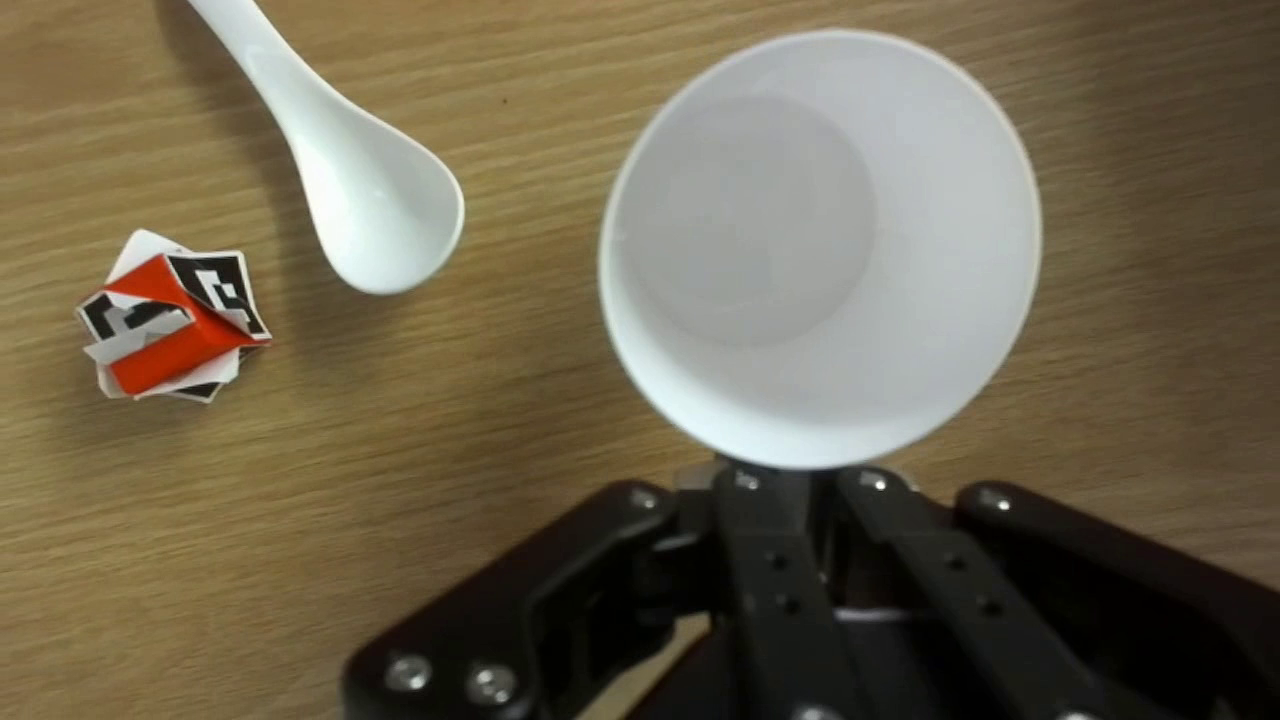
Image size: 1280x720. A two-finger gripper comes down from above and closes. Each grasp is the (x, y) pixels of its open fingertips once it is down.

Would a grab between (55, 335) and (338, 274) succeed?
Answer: Yes

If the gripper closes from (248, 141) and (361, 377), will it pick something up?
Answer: No

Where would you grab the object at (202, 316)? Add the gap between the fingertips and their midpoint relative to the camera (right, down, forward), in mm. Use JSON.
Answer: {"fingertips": [[189, 435], [206, 203]], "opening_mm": 67, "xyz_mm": [-127, -13, 212]}

